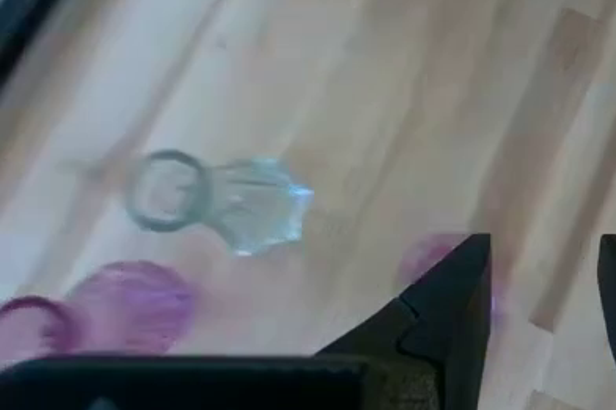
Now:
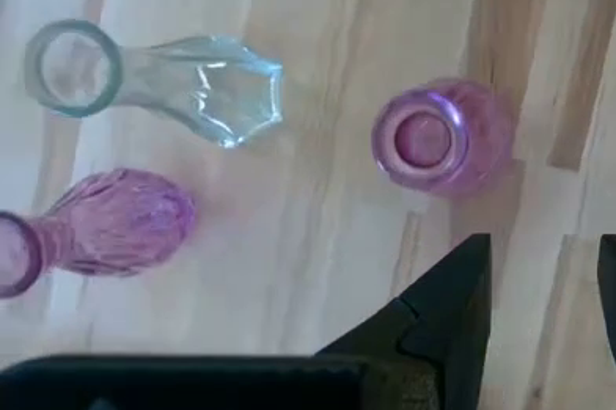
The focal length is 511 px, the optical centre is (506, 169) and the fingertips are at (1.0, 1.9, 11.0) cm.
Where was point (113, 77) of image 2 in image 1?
[199, 201]
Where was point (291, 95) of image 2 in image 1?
[312, 219]
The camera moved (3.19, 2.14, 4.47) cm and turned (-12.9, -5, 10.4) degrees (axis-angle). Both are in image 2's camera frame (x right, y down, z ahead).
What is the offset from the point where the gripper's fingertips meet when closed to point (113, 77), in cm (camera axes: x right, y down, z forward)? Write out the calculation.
Match in image 1: (199, 201)
Lens distortion: small
Without the rotation = (199, 201) rotated by (12.9, 5, -10.4) degrees = (257, 136)
Shift in x = 257 − 113 = 144 px
Pixels from centre = 257 − 506 = -249 px
Depth = (focal length × move right − pixels from centre × move ahead) / shift = (511 × 3.19 − (-249) × 4.47) / 144 = (1630.09 − (-1113.03)) / 144 = 2743.12 / 144 = 19.0 cm
Right of the camera ≈ -14.8 cm
Down from the camera ≈ -3.5 cm
From the fingertips = (right, down, depth) − fingertips = (-14.8, -3.5, 19.0) − (1.0, 1.9, 11.0) = (-15.8, -5.4, 8.0) cm
Between the fingers? no
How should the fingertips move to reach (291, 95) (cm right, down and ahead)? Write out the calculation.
Match in image 1: (312, 219)
Lens distortion: small
Without the rotation = (312, 219) rotated by (12.9, 5, -10.4) degrees = (363, 134)
Shift in x = 363 − 291 = 72 px
Pixels from centre = 363 − 506 = -143 px
Depth = (focal length × move right − pixels from centre × move ahead) / shift = (511 × 3.19 − (-143) × 4.47) / 72 = (1630.09 − (-639.21)) / 72 = 2269.3 / 72 = 31.5 cm
Right of the camera = (x − centre x) × depth / focal length = (291 − 506) × 31.5 / 511 = -13.3 cm
Down from the camera = (y − centre y) × depth / focal length = (95 − 169) × 31.5 / 511 = -4.6 cm
From the fingertips = (right, down, depth) − fingertips = (-13.3, -4.6, 31.5) − (1.0, 1.9, 11.0) = (-14.3, -6.5, 20.5) cm
Between the fingers? no
